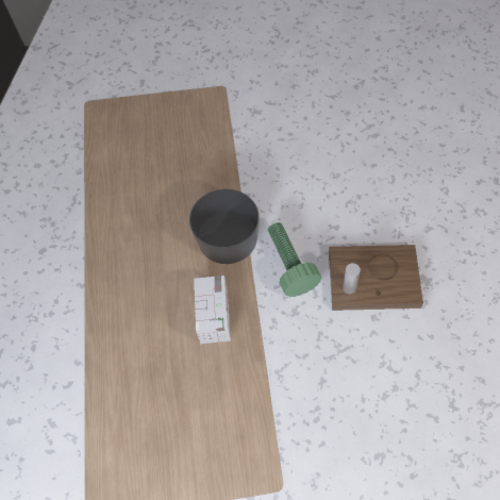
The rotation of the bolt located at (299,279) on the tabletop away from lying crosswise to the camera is 69°.
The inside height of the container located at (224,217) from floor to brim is 42 mm.
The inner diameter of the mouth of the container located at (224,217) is 80 mm.
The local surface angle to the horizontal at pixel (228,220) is 0°.
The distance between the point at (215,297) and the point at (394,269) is 218 mm.
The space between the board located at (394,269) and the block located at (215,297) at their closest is 122 mm.
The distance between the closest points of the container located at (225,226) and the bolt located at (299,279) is 11 mm.
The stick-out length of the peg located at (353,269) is 46 mm.
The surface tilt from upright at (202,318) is 90°.
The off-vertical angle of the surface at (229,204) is 6°.
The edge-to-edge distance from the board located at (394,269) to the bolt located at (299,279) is 13 mm.
